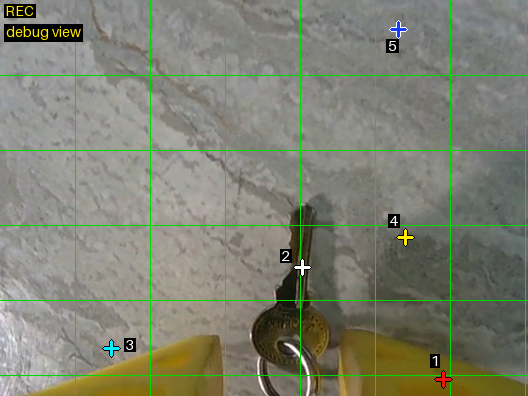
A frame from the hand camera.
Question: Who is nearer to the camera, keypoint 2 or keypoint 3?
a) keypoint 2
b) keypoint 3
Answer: a)

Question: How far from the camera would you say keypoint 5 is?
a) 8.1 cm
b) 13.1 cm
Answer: a)

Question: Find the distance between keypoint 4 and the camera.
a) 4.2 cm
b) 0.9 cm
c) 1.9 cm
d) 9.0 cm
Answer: d)

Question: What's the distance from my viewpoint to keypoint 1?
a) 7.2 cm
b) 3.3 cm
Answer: a)

